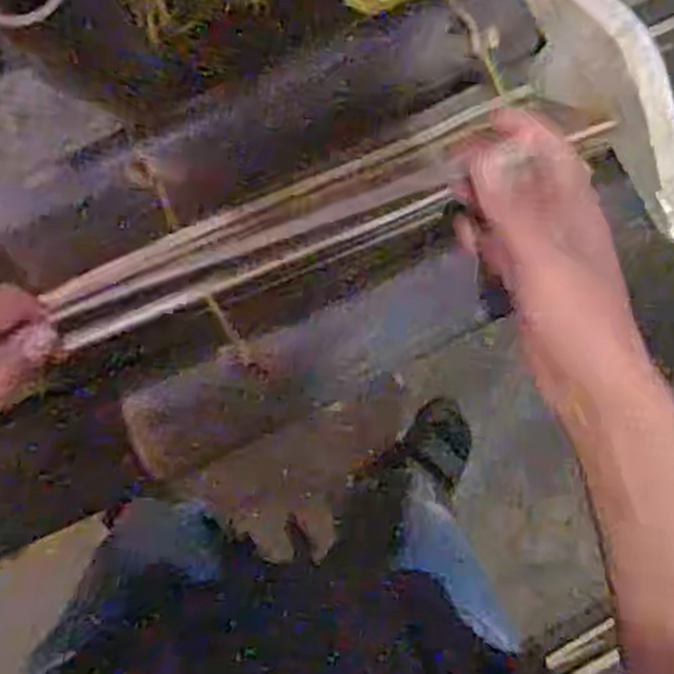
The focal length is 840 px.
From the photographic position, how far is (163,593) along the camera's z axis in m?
0.449

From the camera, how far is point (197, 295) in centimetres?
46.0

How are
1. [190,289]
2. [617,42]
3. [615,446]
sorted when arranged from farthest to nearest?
[190,289] → [617,42] → [615,446]

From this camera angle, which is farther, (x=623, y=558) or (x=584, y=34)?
(x=584, y=34)

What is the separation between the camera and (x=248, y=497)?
0.466m

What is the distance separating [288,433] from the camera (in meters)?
0.469

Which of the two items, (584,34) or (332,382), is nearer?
(584,34)

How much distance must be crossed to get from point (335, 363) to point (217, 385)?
65 millimetres

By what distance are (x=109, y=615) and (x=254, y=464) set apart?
10.1 centimetres

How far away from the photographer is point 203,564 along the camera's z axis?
45.6 cm

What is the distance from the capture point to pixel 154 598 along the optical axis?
0.449 m

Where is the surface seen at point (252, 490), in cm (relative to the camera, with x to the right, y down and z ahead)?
(-4.5, 8.2, 46.7)

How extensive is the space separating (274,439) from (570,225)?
0.206 m

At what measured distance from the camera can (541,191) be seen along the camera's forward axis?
35.9 cm

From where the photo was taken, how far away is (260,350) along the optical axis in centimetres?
46.8

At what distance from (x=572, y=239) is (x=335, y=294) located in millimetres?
154

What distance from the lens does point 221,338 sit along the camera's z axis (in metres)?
0.465

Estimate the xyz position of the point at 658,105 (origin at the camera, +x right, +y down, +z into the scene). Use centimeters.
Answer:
(16.4, -11.8, 40.6)

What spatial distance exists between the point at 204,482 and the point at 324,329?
104mm

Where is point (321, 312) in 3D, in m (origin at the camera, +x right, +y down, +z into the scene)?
(-0.008, -0.014, 0.466)

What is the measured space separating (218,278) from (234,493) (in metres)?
0.116

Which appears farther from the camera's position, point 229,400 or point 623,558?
point 229,400

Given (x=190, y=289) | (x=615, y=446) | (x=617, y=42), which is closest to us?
(x=615, y=446)
